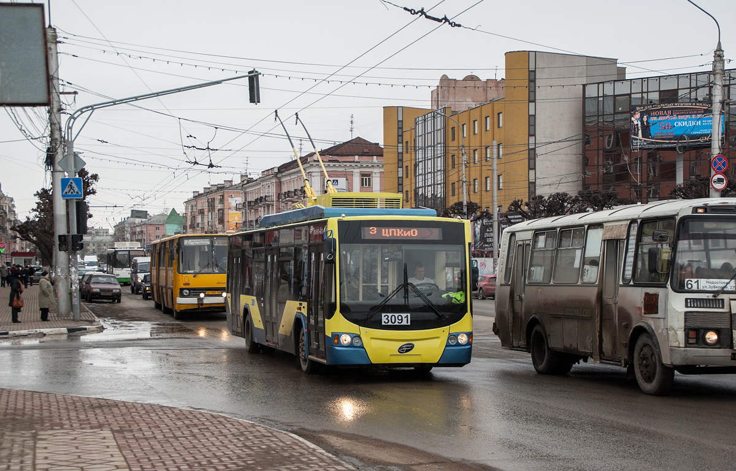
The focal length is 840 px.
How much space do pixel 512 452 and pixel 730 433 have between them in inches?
94.2

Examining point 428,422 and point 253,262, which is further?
point 253,262

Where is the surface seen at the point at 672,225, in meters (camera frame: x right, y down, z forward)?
(3.96, -0.13, 10.92)

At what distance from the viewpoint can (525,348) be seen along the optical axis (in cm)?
1495

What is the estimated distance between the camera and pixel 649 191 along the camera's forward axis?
60062 millimetres

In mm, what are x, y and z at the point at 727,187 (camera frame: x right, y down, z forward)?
(17017, -2249, 39719)

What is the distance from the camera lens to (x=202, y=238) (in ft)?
96.4

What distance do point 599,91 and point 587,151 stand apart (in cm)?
459

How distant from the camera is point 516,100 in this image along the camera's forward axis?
65.2 metres

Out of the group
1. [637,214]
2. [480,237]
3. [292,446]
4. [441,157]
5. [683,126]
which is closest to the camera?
[292,446]

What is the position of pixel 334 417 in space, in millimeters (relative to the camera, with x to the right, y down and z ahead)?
(-385, 2100, 9664)

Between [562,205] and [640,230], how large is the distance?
3885cm

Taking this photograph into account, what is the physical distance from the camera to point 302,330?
45.5 ft

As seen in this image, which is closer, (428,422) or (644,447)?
(644,447)

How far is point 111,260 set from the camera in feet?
228

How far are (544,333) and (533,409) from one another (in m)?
4.12

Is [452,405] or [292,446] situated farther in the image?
[452,405]

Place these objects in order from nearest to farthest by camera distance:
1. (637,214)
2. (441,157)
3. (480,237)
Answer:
(637,214)
(480,237)
(441,157)

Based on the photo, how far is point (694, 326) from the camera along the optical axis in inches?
407

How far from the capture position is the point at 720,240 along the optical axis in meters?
10.6

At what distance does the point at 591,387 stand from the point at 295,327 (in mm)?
4952

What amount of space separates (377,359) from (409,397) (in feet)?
3.91

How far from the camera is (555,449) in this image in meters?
7.77
